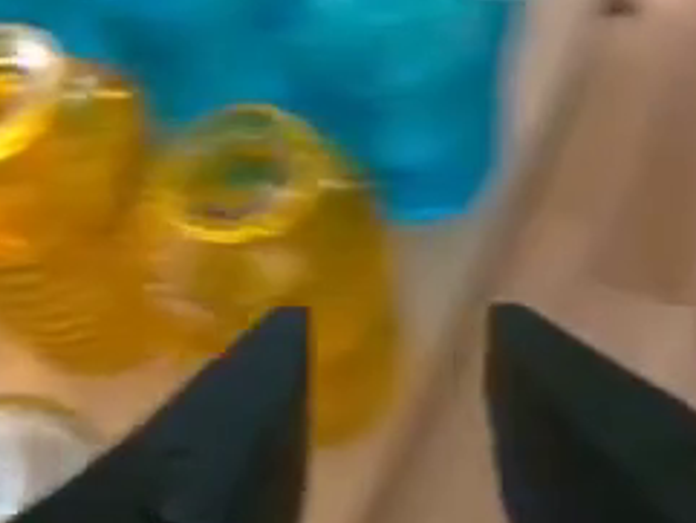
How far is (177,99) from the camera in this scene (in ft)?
0.88

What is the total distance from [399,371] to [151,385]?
2.94 inches

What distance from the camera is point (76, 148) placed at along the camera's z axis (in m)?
0.23

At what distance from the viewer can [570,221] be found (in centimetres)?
34.5

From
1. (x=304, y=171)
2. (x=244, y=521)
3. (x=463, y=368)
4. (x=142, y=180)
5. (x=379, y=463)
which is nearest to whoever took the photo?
(x=244, y=521)

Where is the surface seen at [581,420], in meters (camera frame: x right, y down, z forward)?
(0.019, 0.013, 0.078)

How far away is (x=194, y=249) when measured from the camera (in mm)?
216

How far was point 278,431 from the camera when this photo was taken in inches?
3.00

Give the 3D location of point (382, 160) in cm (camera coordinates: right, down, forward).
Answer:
(1.0, -2.9, 26.6)

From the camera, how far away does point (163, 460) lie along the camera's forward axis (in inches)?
2.68

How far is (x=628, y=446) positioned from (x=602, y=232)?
0.911 ft

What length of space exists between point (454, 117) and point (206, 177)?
0.261 feet

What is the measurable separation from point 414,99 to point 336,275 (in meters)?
0.06

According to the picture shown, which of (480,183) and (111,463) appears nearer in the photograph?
(111,463)

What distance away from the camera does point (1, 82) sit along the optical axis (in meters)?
0.23

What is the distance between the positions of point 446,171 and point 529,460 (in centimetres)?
19.7

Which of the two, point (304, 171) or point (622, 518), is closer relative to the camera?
point (622, 518)

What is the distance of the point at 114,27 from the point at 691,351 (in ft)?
0.69

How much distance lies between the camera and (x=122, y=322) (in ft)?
0.88

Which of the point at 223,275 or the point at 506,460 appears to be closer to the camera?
the point at 506,460

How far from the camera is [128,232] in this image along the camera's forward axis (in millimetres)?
245

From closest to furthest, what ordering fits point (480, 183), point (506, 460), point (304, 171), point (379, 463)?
point (506, 460) < point (304, 171) < point (379, 463) < point (480, 183)

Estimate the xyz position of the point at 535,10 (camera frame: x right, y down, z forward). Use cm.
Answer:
(7.0, -9.4, 34.4)
